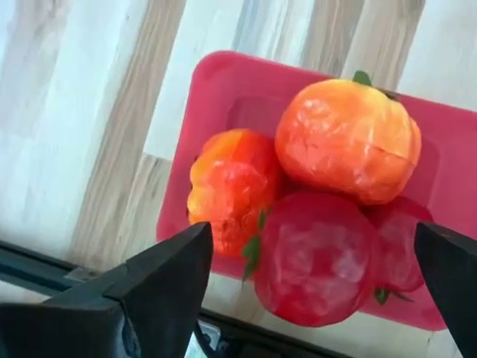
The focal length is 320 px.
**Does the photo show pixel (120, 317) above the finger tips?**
No.

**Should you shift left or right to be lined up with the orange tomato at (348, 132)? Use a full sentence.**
To grasp the orange tomato at (348, 132), the jaws have to slide right.

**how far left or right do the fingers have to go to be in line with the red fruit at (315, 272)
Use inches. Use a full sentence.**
The off-center distance of the red fruit at (315, 272) from the gripper centerline is 0.1 in to the right.

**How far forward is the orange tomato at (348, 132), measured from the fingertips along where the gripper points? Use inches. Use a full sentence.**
Ignoring sideways offset, the orange tomato at (348, 132) is ahead of the fingertips along the gripper's pointing direction by 2.3 in.

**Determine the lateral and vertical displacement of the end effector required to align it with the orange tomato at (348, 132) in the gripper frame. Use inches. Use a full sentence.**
To center the orange tomato at (348, 132) on the tool axis, the gripper moves 0.8 in to the right and 1.0 in up.

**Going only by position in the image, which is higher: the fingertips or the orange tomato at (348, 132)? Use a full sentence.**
In the image, the orange tomato at (348, 132) appears higher than the fingertips.

